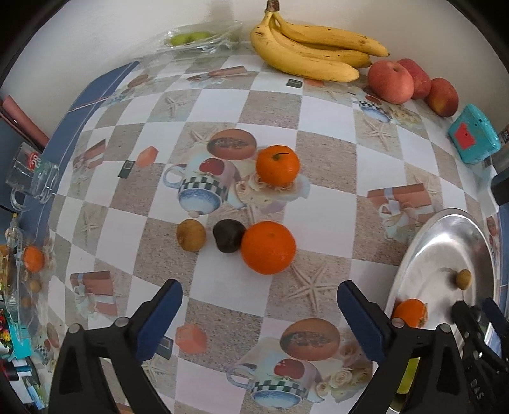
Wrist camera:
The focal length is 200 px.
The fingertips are 1.1 inches off the table.
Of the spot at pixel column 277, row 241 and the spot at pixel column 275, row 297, the spot at pixel column 275, row 297 is lower.
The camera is 6.4 inches above the table.
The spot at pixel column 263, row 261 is 1.1 inches above the table.
